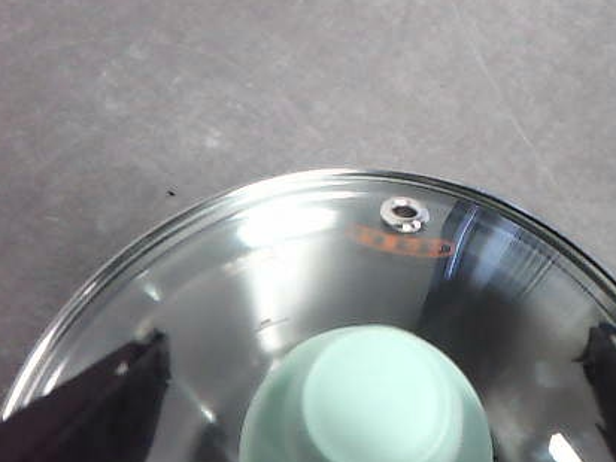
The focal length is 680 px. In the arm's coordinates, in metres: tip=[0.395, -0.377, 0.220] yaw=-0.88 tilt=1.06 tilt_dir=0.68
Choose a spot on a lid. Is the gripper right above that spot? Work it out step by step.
Lid: at (284, 260)
Going straight down, the gripper lands at: (385, 348)
Error right in the image: about -0.025 m
Error up in the image: about 0.042 m
Image right, in the arm's axes = (cos(yaw), sin(yaw)) = (cos(-0.88), sin(-0.88)) = (0.637, -0.771)
Image up, in the arm's axes = (-sin(yaw), cos(yaw)) = (0.771, 0.637)
Move = error right * image right + error up * image up = -0.025 * (0.637, -0.771) + 0.042 * (0.771, 0.637) = (0.016, 0.046) m
New position = tip + move = (0.395, -0.377) + (0.016, 0.046) = (0.411, -0.331) m
Length of the move = sqrt(0.016^2 + 0.046^2) = 0.049 m
Lined up (within 0.02 m)? 0.049 >= 0.02, so no
